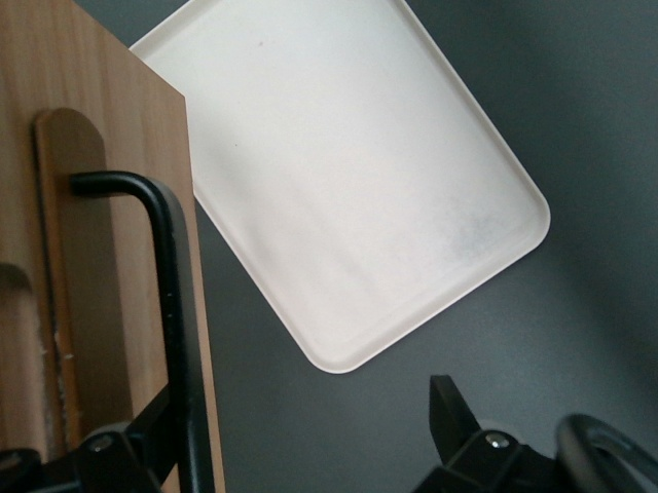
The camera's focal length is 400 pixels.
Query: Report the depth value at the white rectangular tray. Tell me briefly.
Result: The camera is 38.2 cm from the white rectangular tray.
